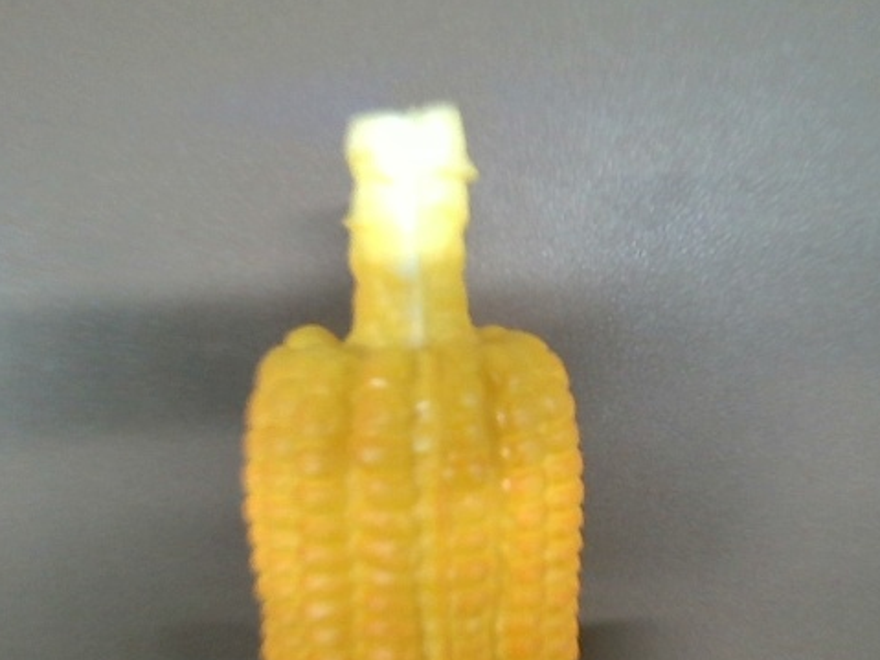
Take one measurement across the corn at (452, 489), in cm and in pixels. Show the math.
Actual size: about 5.0 cm
Edge pixels: (247, 489), (581, 489)
Apparent size = 581 - 247 = 334 px
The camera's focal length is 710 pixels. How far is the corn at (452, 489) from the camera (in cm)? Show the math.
Distance = focal length * actual size / apparent size = 710 * 5.0 / 334 = 10.6 cm
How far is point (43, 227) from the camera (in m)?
0.15
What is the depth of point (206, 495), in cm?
16.2
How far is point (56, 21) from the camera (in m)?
0.14
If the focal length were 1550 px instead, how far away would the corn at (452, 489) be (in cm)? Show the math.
Distance = focal length * actual size / apparent size = 1550 * 5.0 / 334 = 23.2 cm
